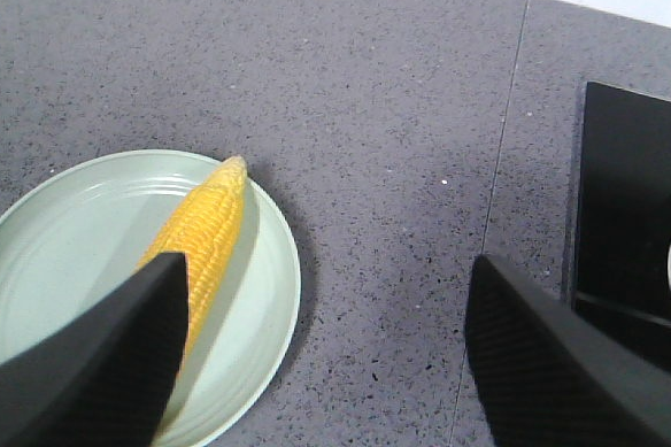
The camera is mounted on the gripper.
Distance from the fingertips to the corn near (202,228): 8.8 inches.
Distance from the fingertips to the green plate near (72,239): 11.8 inches.
